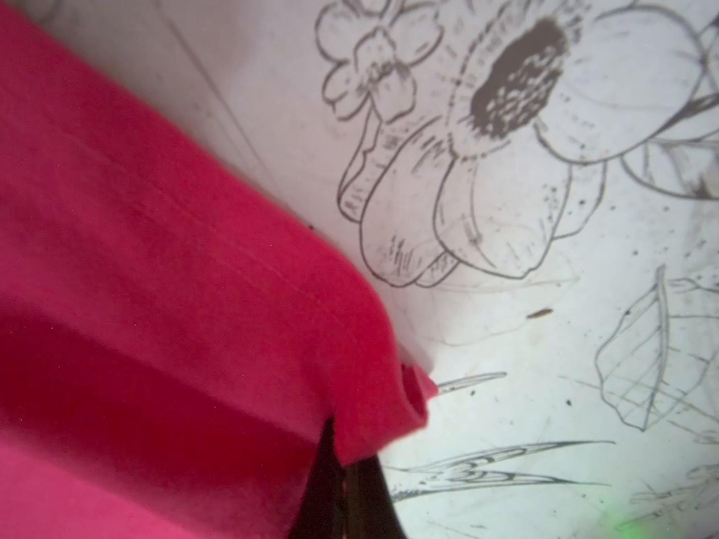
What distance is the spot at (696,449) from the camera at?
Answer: 4.6 in
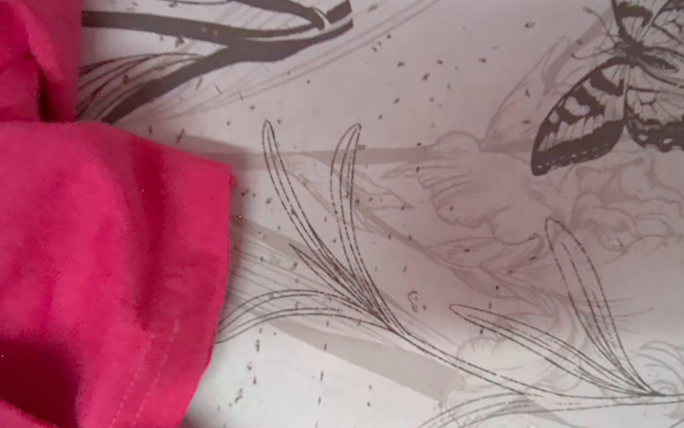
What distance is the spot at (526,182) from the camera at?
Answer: 6.9 in
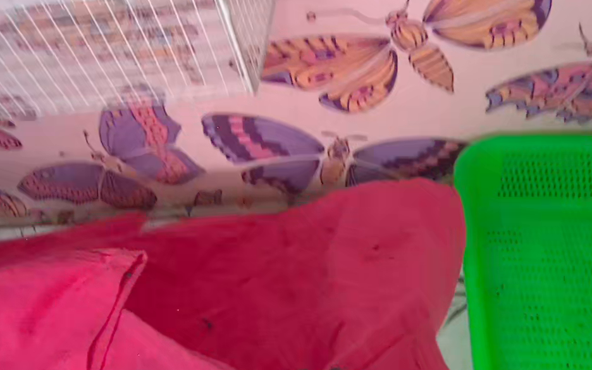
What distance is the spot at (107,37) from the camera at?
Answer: 18.3 in
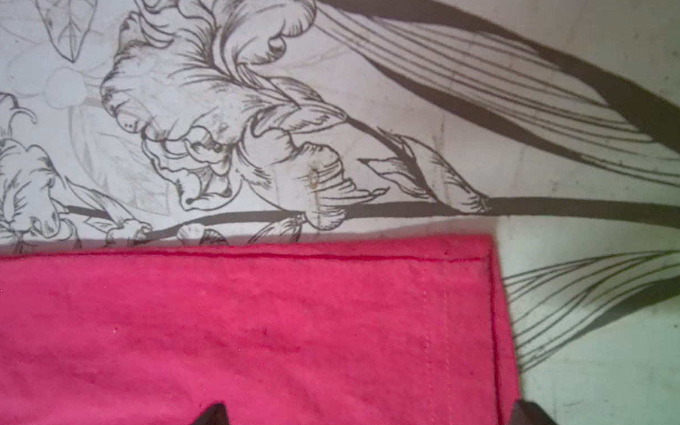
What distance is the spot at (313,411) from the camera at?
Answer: 5.7 in
